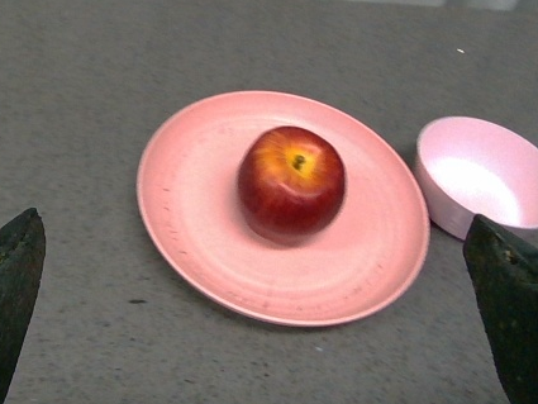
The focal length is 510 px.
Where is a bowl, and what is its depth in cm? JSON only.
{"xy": [475, 166], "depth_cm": 46.3}
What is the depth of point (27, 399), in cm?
29.4
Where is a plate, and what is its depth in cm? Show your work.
Position in the image: (332, 280)
Edge pixels: (142, 154), (422, 262)
Apparent size = √((422 − 142)² + (262 − 154)²) = 300 px
True size ≈ 22.2 cm
Distance from the camera = focal length × true size ÷ apparent size = 510 × 22.2 ÷ 300 = 37.7 cm
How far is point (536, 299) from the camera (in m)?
0.079
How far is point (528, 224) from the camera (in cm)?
40.0
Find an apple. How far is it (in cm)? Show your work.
Position in the image: (293, 170)
Edge pixels: (291, 126), (291, 238)
Apparent size = 238 − 126 = 112 px
True size ≈ 8.0 cm
Distance from the camera = focal length × true size ÷ apparent size = 510 × 8.0 ÷ 112 = 36.4 cm
